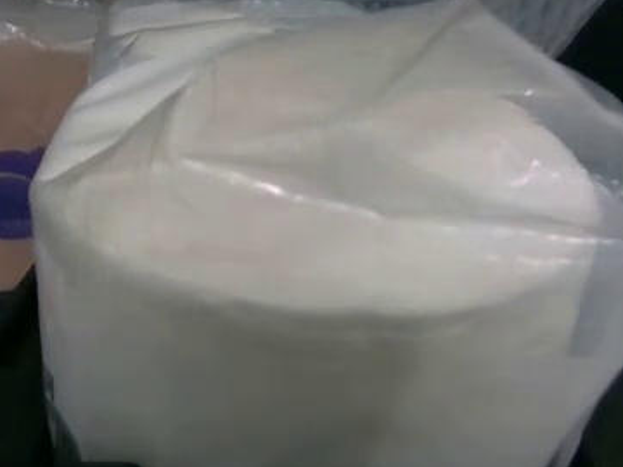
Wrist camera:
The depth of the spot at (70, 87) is 252 millimetres.
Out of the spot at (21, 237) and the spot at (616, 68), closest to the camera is the spot at (21, 237).
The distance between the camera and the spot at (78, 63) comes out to 246 millimetres.
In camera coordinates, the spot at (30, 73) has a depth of 242 millimetres.
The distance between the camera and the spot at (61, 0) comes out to 240 millimetres.
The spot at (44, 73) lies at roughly 244 millimetres from the camera.
